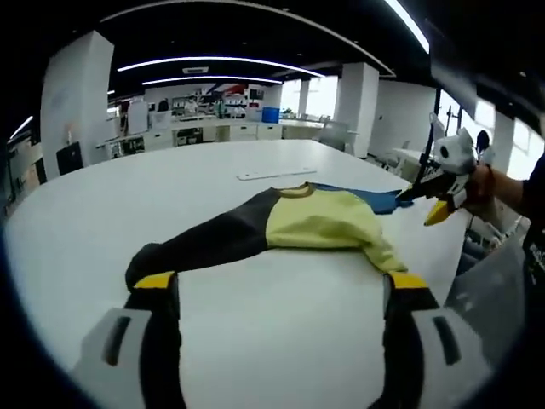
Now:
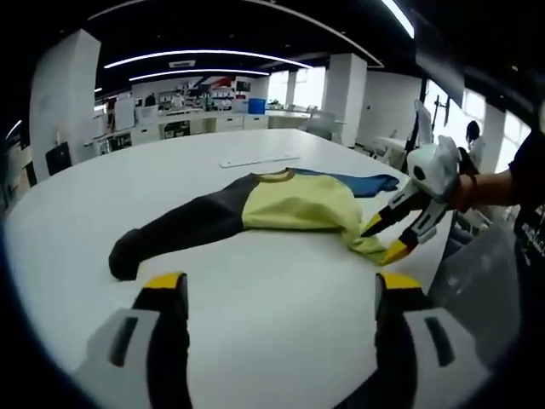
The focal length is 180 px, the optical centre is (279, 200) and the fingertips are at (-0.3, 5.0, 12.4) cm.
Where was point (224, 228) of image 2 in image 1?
[247, 247]
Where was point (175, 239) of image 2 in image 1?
[198, 256]
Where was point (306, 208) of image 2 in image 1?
[330, 227]
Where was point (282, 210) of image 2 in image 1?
[306, 228]
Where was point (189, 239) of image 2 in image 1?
[212, 257]
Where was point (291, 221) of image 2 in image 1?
[316, 240]
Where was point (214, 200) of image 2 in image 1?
[236, 216]
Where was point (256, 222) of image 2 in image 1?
[281, 241]
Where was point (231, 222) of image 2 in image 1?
[254, 241]
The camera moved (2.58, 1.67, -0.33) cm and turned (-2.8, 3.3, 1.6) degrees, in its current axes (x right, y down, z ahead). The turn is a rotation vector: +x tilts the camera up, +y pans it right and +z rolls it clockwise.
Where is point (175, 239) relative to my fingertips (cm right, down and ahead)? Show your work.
Same point in image 1: (198, 256)
Lens distortion: too large to triangulate
Estimated depth ≈ 24.2 cm
Right of the camera ≈ -16.1 cm
Down from the camera ≈ 6.0 cm
From the fingertips = (right, down, depth) - fingertips = (-16.1, 6.0, 24.2) - (-0.3, 5.0, 12.4) = (-15.8, 1.0, 11.8) cm
Between the fingers? no
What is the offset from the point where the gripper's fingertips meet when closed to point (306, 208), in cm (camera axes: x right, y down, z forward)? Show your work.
Same point in image 1: (330, 227)
Lens distortion: too large to triangulate
Estimated depth ≈ 31.2 cm
Right of the camera = (x - centre x) × depth / focal length = (306 - 279) × 31.2 / 180 = 4.7 cm
Down from the camera = (y - centre y) × depth / focal length = (208 - 200) × 31.2 / 180 = 1.4 cm
From the fingertips = (right, down, depth) - fingertips = (4.7, 1.4, 31.2) - (-0.3, 5.0, 12.4) = (5.0, -3.6, 18.8) cm
Between the fingers? no
